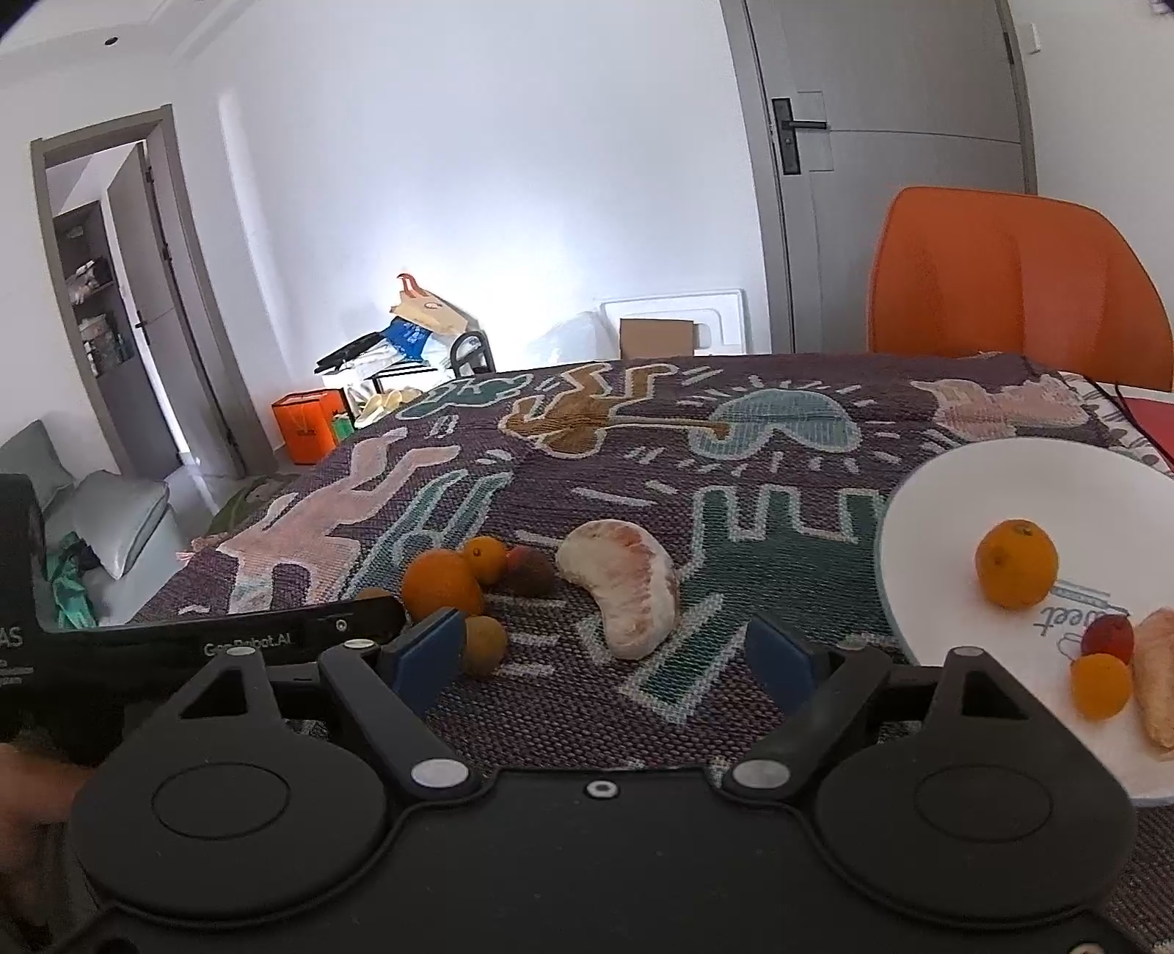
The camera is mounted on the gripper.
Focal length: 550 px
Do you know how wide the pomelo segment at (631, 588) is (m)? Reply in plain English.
For the pomelo segment at (631, 588), the width is 0.038 m.
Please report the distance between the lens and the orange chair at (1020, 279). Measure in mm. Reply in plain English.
Along the camera's viewing axis, the orange chair at (1020, 279) is 541 mm out.
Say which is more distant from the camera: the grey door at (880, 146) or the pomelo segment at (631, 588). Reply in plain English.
Of the grey door at (880, 146) and the pomelo segment at (631, 588), the more remote from the camera is the grey door.
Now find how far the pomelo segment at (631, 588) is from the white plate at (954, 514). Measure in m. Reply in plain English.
Going straight from the white plate at (954, 514) to the pomelo segment at (631, 588) covers 0.151 m.
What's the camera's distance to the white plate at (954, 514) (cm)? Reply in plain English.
In this image, the depth of the white plate at (954, 514) is roughly 21.0 cm.
